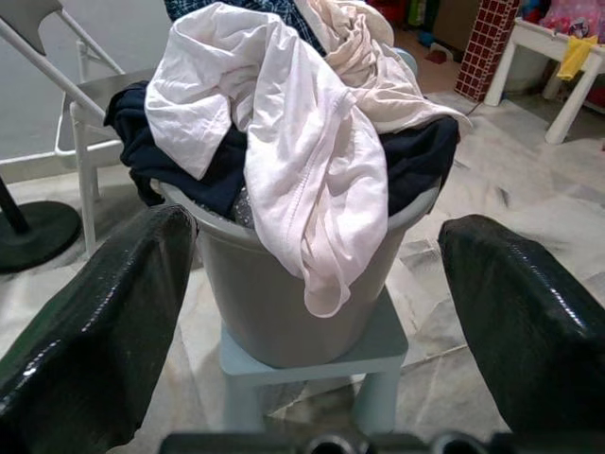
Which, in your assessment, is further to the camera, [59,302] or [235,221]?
[235,221]

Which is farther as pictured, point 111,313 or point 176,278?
point 176,278

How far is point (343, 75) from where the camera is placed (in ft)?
1.612

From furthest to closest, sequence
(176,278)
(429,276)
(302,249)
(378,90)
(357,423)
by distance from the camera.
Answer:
(429,276), (357,423), (378,90), (302,249), (176,278)

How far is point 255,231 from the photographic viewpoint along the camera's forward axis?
0.351 meters

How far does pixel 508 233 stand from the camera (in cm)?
8.2

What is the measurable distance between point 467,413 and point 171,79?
0.885 meters

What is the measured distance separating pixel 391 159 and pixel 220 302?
0.992 ft

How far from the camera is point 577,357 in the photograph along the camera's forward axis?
2.29 inches

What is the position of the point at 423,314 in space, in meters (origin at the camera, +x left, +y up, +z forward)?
(-0.324, -0.240, 1.036)

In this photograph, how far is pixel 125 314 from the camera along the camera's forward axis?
0.062 meters

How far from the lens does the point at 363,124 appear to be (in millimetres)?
409

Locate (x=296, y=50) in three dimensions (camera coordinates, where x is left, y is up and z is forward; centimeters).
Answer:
(0.5, 17.3, 38.6)

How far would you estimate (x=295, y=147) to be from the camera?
1.183 ft

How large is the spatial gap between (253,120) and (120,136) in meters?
0.195

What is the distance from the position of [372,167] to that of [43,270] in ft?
3.710

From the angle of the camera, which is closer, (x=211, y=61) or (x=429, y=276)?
(x=211, y=61)

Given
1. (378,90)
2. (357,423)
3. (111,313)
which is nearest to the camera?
(111,313)

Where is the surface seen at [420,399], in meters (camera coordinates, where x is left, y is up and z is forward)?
(-0.269, -0.397, 0.878)

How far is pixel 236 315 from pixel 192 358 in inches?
19.04

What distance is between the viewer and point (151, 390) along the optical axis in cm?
7.9

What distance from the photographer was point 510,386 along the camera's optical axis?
0.073 metres

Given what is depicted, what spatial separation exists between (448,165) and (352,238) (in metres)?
0.179
